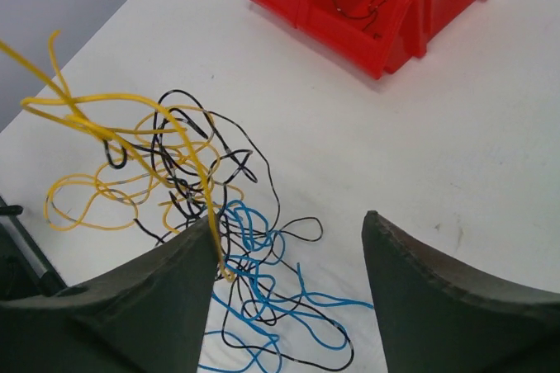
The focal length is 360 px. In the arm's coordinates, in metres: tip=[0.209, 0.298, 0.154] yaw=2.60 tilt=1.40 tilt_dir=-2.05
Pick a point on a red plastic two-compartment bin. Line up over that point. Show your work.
Red plastic two-compartment bin: at (375, 17)
Spot straight below the gripper: (357, 288)
Offset right in the picture ≈ 0.045 m
Offset up in the picture ≈ 0.274 m
Picture right, in the arm's axes = (cos(yaw), sin(yaw)) = (cos(2.60), sin(2.60)) = (-0.857, 0.516)
Picture up, in the arm's axes = (-sin(yaw), cos(yaw)) = (-0.516, -0.857)
Move = offset right · picture right + offset up · picture up = 0.045 · (-0.857, 0.516) + 0.274 · (-0.516, -0.857) = (-0.180, -0.212) m
Goal = tip + move = (0.209, 0.298) + (-0.180, -0.212) = (0.029, 0.086) m
Length of the move = √((-0.180)² + (-0.212)²) = 0.278 m
Lined up already (within 0.02 m)? 0.278 ≥ 0.02, so no
